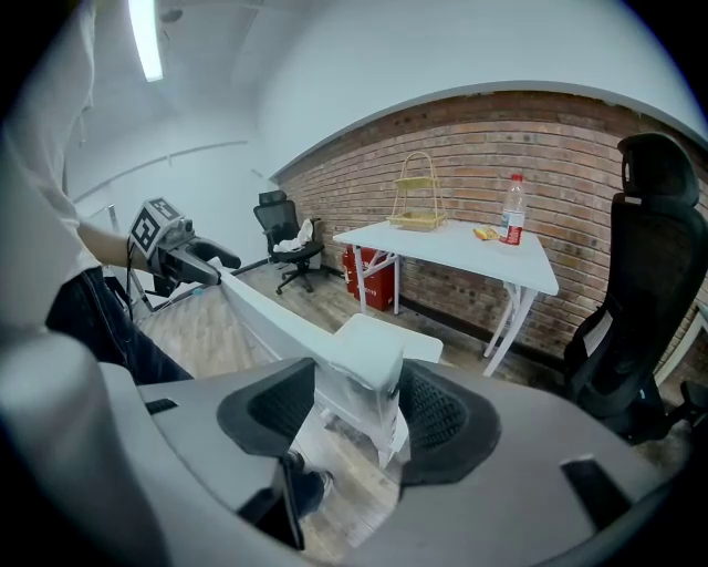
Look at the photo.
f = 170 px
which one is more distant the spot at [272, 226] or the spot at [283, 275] spot at [283, 275]
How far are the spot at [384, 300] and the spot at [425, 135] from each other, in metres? 1.19
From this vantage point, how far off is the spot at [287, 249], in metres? 1.82
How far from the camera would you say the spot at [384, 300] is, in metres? 1.37
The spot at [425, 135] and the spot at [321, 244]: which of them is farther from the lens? spot at [321, 244]
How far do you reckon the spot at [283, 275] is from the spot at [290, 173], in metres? 1.43
